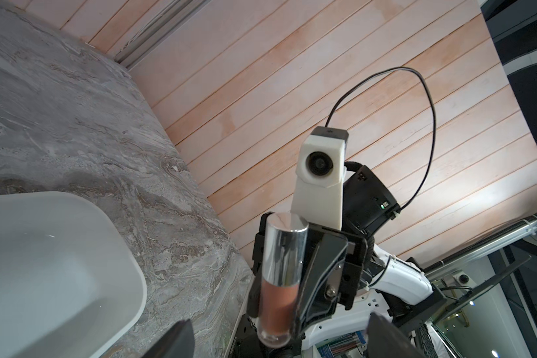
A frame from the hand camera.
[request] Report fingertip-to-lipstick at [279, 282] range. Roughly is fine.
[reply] ~27 mm
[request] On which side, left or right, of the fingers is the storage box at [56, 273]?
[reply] Left
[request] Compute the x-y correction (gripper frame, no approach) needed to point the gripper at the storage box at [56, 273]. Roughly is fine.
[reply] 260 mm to the left and 96 mm down
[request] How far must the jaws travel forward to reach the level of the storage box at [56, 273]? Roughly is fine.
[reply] ~130 mm
